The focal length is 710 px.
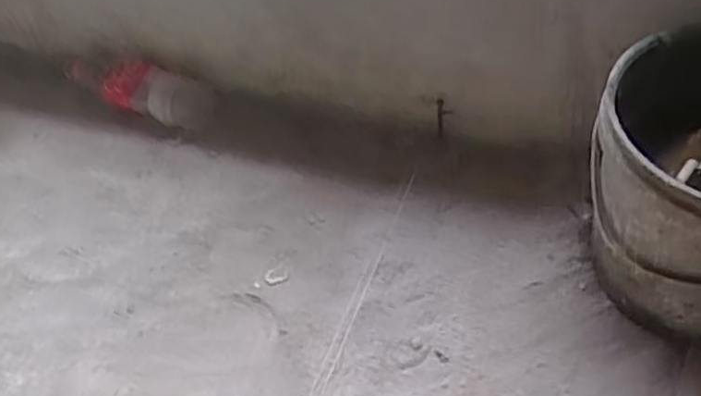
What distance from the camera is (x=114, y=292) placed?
68.3 cm

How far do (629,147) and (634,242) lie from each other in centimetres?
9.1

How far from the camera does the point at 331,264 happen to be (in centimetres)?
69.4

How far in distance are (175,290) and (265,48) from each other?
312 millimetres

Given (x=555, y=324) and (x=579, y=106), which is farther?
(x=579, y=106)

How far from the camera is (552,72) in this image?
707 mm

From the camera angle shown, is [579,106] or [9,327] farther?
[579,106]

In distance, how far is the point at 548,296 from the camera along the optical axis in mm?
629

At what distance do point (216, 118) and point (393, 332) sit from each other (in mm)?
376

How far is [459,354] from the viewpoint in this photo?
60.3cm

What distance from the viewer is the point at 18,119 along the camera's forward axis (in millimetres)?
894

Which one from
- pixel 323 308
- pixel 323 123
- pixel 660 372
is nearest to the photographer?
pixel 660 372

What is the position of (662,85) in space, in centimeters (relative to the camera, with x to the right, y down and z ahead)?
(26.8, -9.6, 60.7)

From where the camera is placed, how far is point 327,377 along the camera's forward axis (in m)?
0.610

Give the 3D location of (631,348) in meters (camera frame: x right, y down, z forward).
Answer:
(0.233, 0.125, 0.592)

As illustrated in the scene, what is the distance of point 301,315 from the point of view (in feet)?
2.154

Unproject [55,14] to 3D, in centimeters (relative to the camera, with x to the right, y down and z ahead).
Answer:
(-35.4, -22.0, 86.2)

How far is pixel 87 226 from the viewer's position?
74.8 centimetres

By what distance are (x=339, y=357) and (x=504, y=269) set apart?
16.9 cm

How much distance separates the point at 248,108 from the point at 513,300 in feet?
1.305

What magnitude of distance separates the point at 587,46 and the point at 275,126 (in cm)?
37.1

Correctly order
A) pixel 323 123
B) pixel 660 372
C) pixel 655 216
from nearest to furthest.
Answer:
pixel 655 216 < pixel 660 372 < pixel 323 123

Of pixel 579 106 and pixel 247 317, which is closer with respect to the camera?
pixel 247 317
